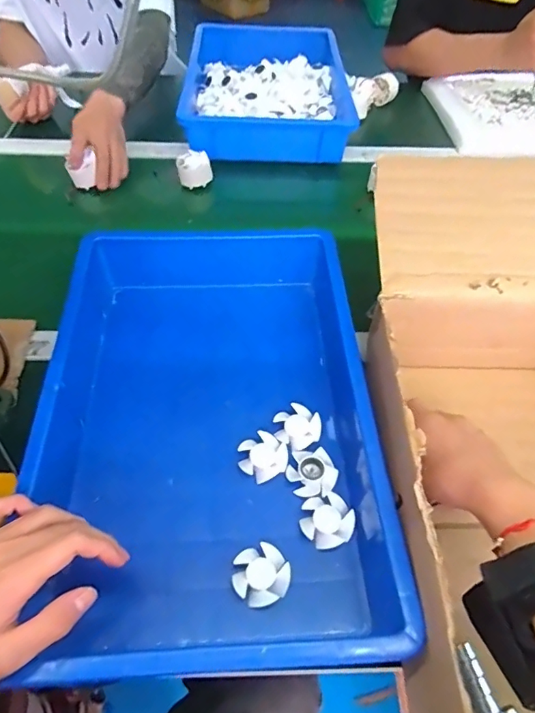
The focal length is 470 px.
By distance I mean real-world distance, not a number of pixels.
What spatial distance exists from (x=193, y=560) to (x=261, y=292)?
324 millimetres

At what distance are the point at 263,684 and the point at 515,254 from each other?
0.477 m

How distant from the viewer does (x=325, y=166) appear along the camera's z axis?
805 millimetres

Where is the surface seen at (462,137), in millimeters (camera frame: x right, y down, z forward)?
(344, -388, 829)

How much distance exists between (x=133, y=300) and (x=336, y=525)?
0.365m

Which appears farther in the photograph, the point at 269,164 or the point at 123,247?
the point at 269,164

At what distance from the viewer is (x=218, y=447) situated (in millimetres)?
470

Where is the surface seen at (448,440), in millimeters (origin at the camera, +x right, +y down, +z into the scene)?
(147, 68, 381)

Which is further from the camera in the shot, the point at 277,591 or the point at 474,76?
the point at 474,76

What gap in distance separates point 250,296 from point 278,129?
1.127ft

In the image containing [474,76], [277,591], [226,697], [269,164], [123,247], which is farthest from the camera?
[474,76]

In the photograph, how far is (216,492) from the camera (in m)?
0.440

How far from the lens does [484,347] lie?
49.7 centimetres

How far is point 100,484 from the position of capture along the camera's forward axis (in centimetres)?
43.6

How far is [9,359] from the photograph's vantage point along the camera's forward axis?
51.6 centimetres

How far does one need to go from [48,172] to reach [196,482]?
692mm

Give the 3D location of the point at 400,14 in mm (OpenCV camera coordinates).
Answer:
(268, -687, 942)

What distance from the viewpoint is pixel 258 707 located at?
1.370 feet

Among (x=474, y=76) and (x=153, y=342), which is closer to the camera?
(x=153, y=342)

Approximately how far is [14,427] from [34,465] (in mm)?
130

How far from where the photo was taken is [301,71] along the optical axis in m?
0.920

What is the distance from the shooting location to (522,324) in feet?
1.549

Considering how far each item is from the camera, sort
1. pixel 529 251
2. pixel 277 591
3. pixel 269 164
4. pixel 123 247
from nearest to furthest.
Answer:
pixel 277 591 → pixel 529 251 → pixel 123 247 → pixel 269 164
